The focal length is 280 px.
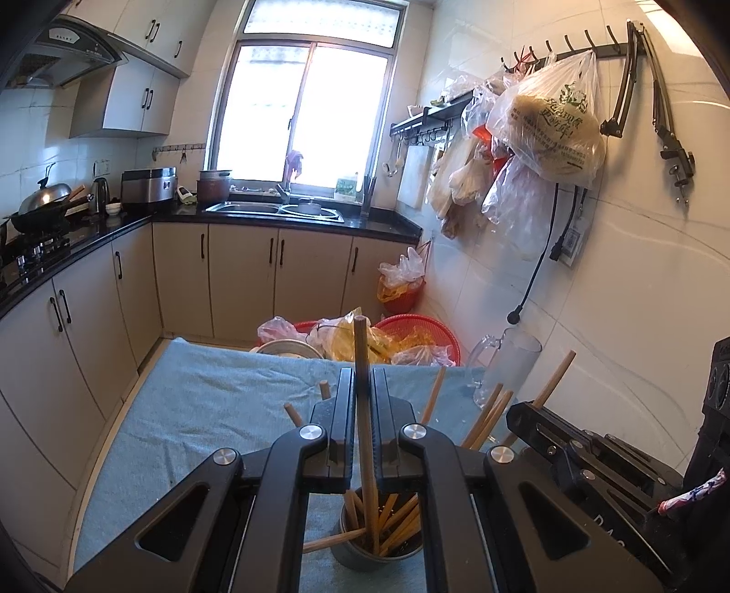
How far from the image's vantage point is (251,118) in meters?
1.508

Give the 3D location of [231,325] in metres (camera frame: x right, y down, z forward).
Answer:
(-0.747, 0.117, 1.466)

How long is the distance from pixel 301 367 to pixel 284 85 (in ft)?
6.289

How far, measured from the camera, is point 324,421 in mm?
87

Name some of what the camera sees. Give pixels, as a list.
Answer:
- grey metal cup [361,564]

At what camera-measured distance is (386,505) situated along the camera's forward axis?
206 millimetres

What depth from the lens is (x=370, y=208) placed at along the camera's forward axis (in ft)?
5.825

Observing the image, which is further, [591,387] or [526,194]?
[526,194]

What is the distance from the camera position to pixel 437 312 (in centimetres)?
115.5

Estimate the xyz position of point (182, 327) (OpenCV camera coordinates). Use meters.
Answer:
(-1.080, 0.137, 1.426)

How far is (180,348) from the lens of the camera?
17.55 inches

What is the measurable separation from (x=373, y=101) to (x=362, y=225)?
0.999 meters

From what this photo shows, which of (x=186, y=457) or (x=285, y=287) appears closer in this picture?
(x=186, y=457)

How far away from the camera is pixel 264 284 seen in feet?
4.556

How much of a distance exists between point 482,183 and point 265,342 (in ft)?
2.788

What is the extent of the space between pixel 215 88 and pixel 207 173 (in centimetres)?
66.4

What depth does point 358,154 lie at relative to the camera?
1.731m
